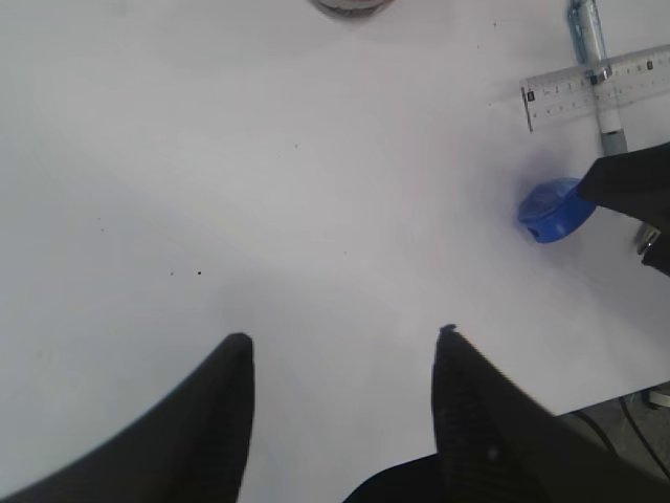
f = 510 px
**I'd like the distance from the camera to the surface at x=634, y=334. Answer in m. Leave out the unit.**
0.344

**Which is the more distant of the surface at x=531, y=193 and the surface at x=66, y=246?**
surface at x=531, y=193

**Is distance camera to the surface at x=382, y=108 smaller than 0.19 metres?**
No.

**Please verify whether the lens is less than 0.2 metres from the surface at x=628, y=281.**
No.

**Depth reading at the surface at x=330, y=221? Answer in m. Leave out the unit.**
0.279

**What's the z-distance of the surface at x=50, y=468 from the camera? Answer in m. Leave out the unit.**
0.249

